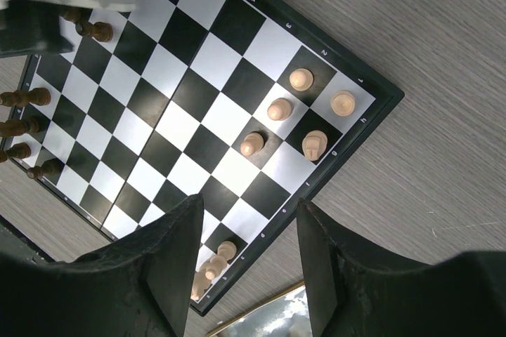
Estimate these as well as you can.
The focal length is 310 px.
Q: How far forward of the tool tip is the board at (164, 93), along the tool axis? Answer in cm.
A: roughly 12.8 cm
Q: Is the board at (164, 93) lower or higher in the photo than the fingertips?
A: higher
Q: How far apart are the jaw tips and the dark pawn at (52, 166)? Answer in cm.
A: roughly 25.2 cm
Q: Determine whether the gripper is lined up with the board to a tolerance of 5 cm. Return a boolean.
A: false
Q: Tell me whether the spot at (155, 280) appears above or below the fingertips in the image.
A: below
